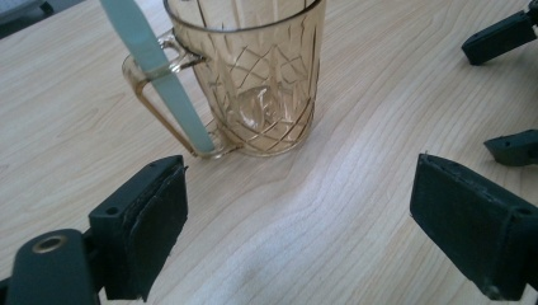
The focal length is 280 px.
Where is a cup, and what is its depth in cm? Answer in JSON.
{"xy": [248, 41], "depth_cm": 11.0}
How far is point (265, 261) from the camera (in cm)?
15.5
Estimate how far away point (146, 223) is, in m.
0.070
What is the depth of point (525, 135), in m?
0.154
